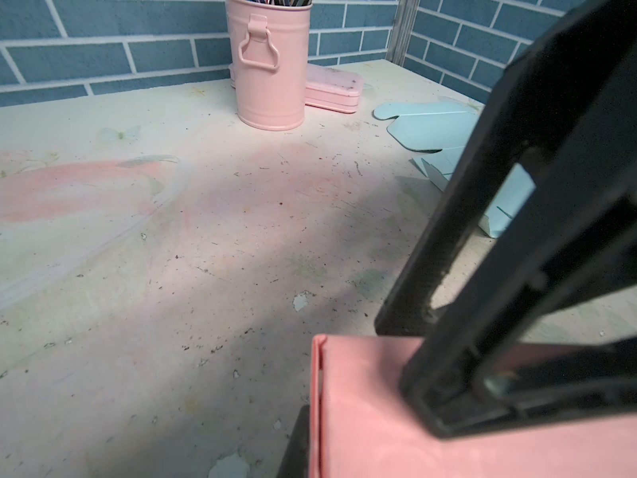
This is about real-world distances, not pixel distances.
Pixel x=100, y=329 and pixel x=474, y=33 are 76.5 centimetres apart.
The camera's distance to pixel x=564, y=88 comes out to 6.7 centimetres.
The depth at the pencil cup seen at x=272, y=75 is 32.4 centimetres.
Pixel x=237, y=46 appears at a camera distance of 31.7 centimetres.
